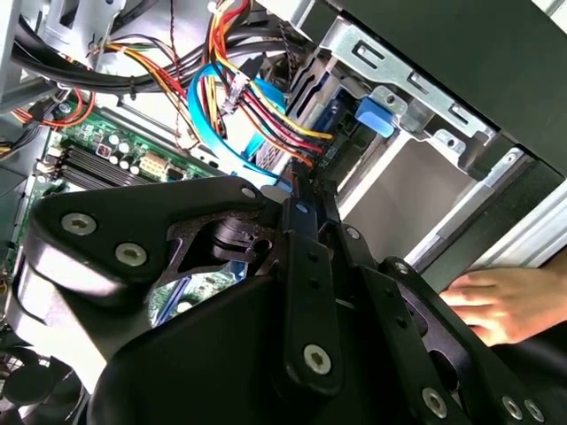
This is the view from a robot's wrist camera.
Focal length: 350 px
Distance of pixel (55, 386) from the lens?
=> approximately 13 inches
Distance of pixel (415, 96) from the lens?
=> approximately 5 inches
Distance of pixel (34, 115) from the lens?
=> approximately 10 inches
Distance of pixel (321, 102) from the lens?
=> approximately 7 inches
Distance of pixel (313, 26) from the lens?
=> approximately 5 inches
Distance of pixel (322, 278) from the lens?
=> approximately 3 inches
